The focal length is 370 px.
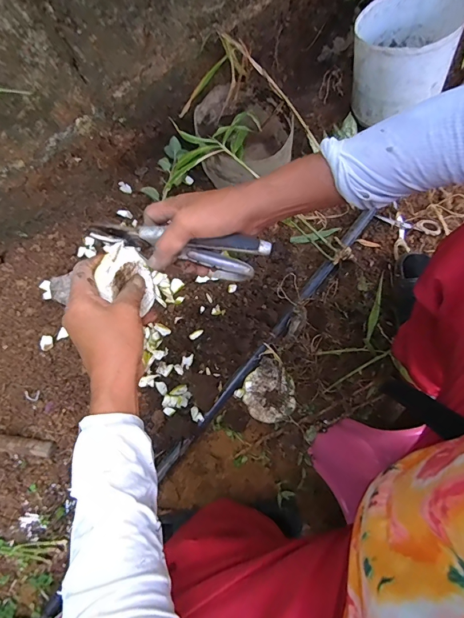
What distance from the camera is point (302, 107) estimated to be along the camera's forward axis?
0.756 m

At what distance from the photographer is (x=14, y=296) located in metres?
0.641

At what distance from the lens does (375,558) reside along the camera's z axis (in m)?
0.249

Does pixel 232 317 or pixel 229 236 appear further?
pixel 232 317

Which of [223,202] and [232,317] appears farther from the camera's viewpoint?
[232,317]

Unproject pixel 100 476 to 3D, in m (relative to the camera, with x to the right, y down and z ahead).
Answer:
(-0.094, 0.120, 0.266)

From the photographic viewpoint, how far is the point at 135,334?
326 millimetres

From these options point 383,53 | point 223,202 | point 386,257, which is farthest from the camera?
point 386,257

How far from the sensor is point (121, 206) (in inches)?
28.23

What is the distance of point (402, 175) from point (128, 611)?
36.5cm

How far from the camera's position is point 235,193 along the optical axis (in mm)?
333

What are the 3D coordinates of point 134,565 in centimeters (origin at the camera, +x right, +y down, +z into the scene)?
(-6.4, 16.9, 24.4)

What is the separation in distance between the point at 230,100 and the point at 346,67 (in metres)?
0.279

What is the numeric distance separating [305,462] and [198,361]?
258mm

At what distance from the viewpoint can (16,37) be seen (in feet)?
1.411

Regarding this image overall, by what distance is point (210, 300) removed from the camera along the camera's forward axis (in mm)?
621

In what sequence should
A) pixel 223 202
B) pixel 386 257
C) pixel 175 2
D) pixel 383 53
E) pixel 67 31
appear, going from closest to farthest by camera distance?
1. pixel 223 202
2. pixel 67 31
3. pixel 175 2
4. pixel 383 53
5. pixel 386 257

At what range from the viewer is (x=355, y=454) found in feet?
1.839

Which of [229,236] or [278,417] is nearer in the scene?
[229,236]

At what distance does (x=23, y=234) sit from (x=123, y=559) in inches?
23.53

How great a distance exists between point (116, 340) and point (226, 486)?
44.6 centimetres

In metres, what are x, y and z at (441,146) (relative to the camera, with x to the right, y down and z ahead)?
(0.159, -0.123, 0.282)

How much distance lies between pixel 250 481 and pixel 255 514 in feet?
0.244
